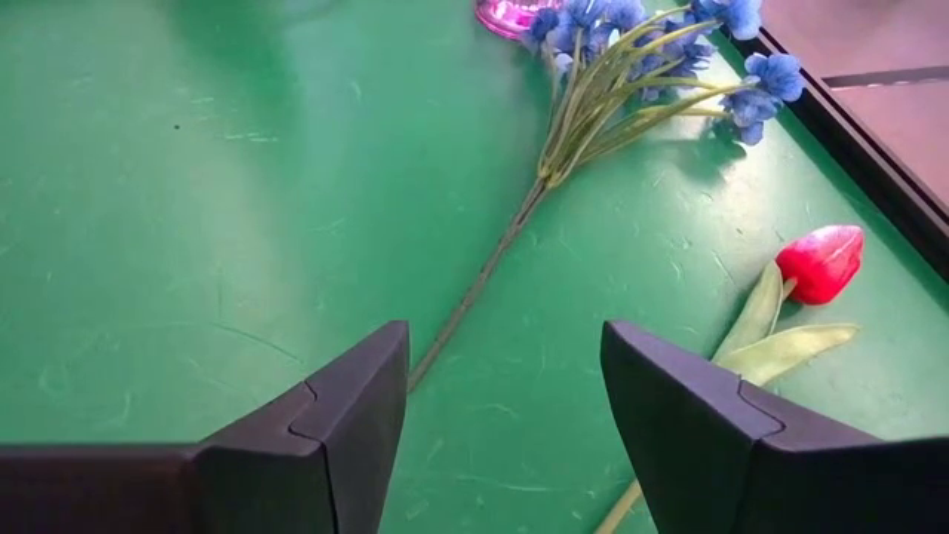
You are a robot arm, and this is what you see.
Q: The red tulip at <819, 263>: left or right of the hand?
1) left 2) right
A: 2
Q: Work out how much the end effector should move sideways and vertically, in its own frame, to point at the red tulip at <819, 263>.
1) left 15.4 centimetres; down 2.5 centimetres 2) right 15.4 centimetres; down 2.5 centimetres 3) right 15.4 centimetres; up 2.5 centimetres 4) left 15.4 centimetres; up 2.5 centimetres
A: 2
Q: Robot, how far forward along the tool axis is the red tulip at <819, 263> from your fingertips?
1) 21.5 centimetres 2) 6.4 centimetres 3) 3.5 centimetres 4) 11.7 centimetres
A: 4
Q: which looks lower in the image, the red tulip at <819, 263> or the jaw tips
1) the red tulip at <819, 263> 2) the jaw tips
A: 2
